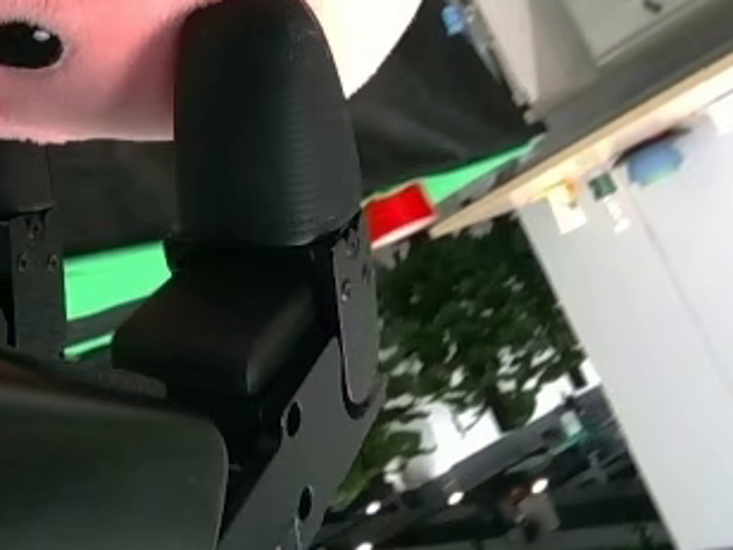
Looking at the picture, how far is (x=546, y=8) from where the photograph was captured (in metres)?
2.249

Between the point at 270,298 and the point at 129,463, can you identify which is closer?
the point at 129,463

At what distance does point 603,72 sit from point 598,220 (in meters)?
0.671

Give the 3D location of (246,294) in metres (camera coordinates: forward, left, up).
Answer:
(0.113, 0.015, -0.002)

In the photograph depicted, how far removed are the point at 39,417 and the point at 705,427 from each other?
2966 mm

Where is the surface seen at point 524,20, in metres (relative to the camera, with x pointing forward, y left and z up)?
(2.264, -0.376, 0.612)

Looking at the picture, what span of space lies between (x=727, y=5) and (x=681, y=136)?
0.573 m

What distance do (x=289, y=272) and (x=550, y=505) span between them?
386.8 centimetres

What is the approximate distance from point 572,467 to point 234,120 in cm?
391.7

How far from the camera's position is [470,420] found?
5599mm

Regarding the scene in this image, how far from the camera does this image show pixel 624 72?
2.185 meters

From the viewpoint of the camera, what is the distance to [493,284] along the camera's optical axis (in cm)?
525.2

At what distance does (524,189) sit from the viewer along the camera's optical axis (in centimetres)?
267.3

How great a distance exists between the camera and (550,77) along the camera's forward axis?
231.6 cm

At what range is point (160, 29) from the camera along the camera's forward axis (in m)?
0.108

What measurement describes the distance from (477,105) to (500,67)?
0.097m

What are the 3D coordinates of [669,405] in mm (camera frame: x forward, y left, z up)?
(2899, -873, -374)

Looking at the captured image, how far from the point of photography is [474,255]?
17.141ft

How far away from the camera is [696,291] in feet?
8.783
